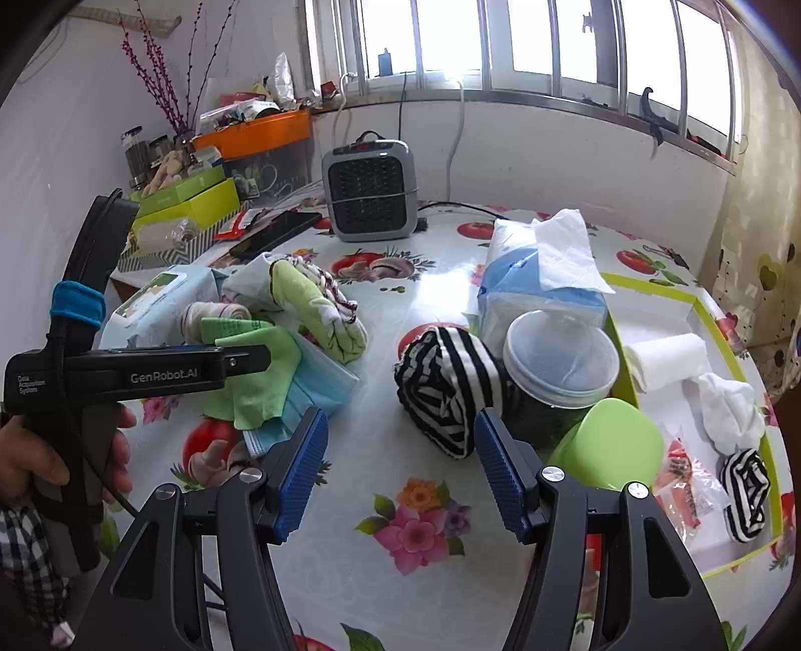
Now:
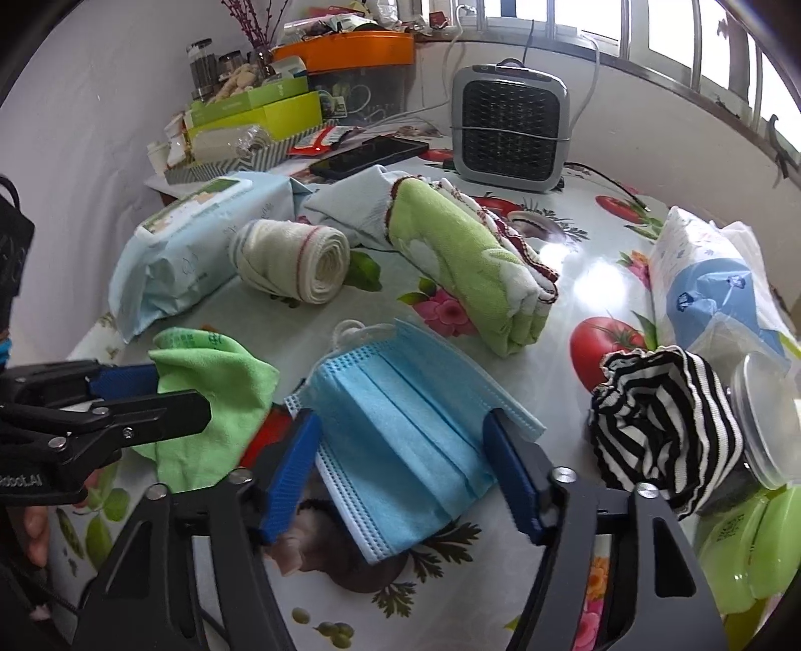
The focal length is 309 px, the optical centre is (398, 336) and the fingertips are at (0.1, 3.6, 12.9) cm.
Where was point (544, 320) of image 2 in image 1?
[361, 334]
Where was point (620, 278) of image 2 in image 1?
[457, 290]
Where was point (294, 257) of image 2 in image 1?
[215, 326]
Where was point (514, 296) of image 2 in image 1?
[325, 323]
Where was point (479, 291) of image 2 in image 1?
[313, 325]
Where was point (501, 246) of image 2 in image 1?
[323, 295]
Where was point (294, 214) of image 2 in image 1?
[218, 294]
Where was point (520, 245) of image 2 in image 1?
[335, 291]
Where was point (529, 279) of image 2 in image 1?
[333, 311]
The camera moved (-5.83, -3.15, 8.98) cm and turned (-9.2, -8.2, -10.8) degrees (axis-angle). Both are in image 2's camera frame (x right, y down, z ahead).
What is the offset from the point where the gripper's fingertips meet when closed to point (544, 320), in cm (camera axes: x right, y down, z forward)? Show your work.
Match in image 1: (361, 334)
Lens distortion: too large to triangulate
Depth ≈ 12.9 cm
Right of the camera ≈ 6.7 cm
Down from the camera ≈ -0.7 cm
Offset = (right, down, depth) − fingertips = (6.7, -0.7, 12.9) − (0.1, 3.6, 12.9) = (6.6, -4.3, 0.0) cm
Between the fingers? no
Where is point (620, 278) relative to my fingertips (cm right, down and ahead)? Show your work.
Match in image 1: (457, 290)
Lens distortion: too large to triangulate
Depth ≈ 18.8 cm
Right of the camera ≈ 17.0 cm
Down from the camera ≈ -4.4 cm
Offset = (right, down, depth) − fingertips = (17.0, -4.4, 18.8) − (0.1, 3.6, 12.9) = (16.9, -8.0, 5.9) cm
Between the fingers? no
